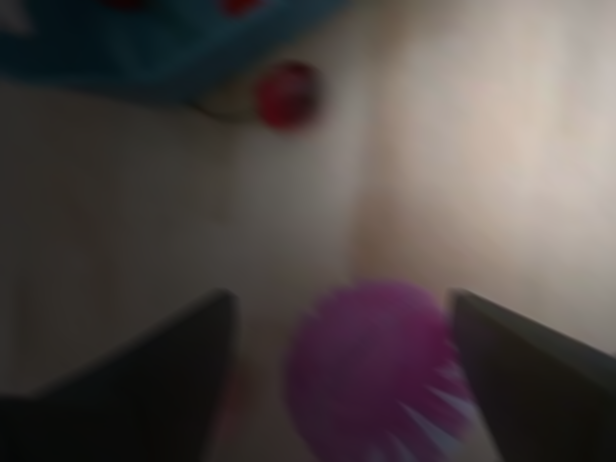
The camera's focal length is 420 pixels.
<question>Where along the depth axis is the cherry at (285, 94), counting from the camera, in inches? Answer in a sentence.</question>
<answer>Its depth is about 5.3 in.</answer>
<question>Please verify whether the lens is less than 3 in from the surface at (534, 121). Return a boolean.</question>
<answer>false</answer>
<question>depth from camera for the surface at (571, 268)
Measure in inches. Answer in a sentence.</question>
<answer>I'd say 5.3 in.</answer>
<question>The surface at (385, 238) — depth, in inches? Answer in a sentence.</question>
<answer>I'd estimate 5.8 in.</answer>
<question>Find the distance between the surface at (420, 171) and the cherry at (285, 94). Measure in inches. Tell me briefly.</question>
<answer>Close to 2.1 in.</answer>
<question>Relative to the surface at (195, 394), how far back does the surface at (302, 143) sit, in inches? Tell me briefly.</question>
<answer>Approximately 2.9 in.</answer>
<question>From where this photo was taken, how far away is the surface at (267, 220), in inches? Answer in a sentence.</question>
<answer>Its depth is about 6.1 in.</answer>
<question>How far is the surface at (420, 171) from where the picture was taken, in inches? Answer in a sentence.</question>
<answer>The depth is 5.7 in.</answer>
